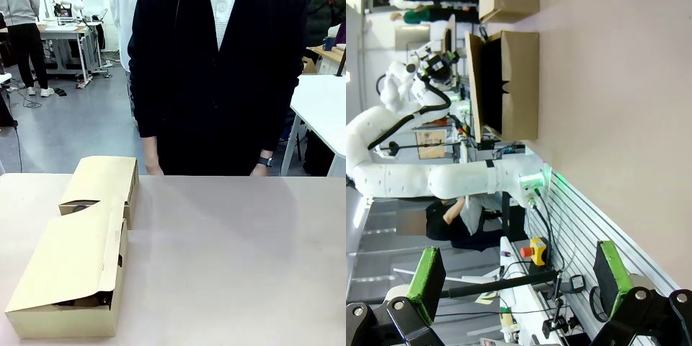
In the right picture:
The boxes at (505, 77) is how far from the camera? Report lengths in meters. Roughly 0.558 meters
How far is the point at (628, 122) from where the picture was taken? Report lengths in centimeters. Roughly 33.5 centimeters
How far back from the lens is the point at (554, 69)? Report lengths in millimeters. Roughly 510 millimeters
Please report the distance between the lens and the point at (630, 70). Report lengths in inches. Roughly 12.3 inches
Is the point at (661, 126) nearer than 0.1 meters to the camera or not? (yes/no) No
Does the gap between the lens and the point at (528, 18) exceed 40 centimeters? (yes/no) Yes
